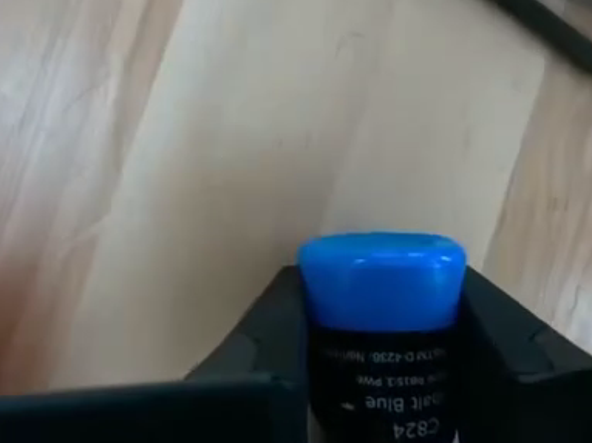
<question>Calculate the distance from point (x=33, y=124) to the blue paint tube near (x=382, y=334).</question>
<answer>2.9 inches</answer>
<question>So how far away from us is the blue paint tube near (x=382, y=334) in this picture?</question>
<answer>3.3 inches</answer>
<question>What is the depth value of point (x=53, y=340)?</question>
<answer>4.0 inches</answer>
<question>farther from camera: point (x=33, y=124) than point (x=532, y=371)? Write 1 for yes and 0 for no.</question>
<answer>1</answer>
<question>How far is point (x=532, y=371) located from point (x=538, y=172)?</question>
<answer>2.7 inches</answer>
